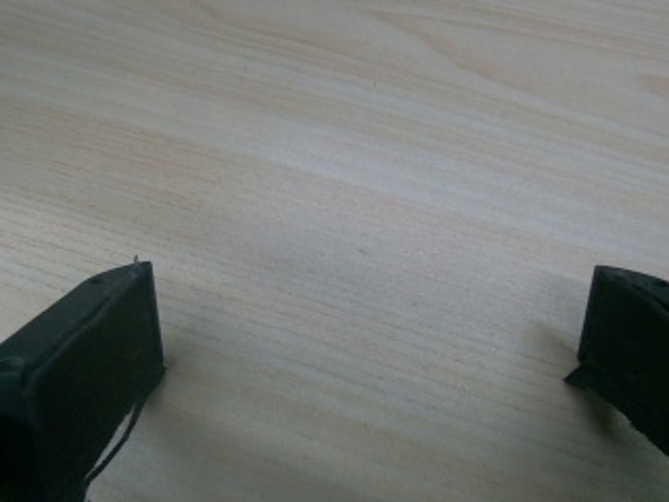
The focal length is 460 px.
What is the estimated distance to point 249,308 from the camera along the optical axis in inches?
4.08

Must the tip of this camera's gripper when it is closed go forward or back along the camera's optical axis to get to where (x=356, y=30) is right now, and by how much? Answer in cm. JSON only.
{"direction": "forward", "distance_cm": 3.6}

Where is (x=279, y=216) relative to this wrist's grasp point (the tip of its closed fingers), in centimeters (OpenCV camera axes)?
(-2.2, -1.5, 0.2)

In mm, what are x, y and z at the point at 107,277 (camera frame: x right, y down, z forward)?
(-38, 4, 75)

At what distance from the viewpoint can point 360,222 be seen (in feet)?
0.375

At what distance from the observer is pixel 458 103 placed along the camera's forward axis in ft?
0.438

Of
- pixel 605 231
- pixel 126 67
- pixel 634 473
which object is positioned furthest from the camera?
pixel 126 67

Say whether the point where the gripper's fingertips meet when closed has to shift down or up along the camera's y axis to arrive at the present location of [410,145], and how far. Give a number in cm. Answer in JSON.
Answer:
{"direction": "up", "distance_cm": 3.6}

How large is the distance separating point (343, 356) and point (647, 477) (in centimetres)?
6.3

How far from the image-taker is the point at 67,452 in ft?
0.197

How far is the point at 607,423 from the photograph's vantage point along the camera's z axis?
0.305ft

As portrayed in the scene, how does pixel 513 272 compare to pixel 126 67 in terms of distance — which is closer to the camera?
pixel 513 272

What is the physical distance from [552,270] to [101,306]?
9.6cm

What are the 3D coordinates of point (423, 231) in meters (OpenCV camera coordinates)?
(0.022, -0.005, 0.113)

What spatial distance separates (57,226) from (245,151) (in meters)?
0.051

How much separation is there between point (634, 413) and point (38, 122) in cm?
15.8

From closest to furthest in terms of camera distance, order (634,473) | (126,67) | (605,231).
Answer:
(634,473) < (605,231) < (126,67)

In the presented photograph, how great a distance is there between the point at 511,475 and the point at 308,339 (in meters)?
0.048

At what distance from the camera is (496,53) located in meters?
0.144

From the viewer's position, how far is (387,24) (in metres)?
0.150

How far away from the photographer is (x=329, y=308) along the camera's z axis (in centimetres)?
10.4

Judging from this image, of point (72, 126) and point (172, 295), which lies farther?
point (72, 126)

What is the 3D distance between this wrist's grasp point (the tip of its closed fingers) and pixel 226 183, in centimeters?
4.4

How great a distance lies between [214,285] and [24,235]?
0.167 feet

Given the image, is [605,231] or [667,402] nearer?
[667,402]

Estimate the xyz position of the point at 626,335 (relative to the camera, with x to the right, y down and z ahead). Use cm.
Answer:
(4.8, 1.4, 7.5)

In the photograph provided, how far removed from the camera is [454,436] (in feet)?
0.300
